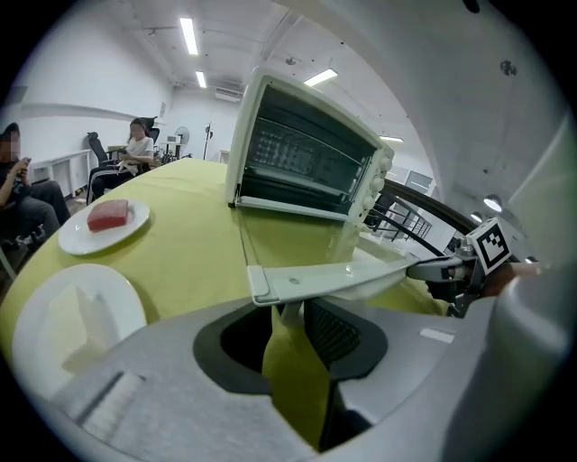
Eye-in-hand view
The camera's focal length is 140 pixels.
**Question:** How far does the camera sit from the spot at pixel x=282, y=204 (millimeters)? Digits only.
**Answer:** 301

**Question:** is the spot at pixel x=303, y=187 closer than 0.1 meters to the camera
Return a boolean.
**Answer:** false

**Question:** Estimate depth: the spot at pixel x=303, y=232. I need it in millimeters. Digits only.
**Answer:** 276

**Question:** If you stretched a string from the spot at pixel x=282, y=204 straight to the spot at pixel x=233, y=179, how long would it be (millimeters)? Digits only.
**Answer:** 119

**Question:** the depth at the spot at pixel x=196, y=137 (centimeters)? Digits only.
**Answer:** 402.6

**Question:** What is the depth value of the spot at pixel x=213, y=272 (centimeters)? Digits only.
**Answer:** 13.1

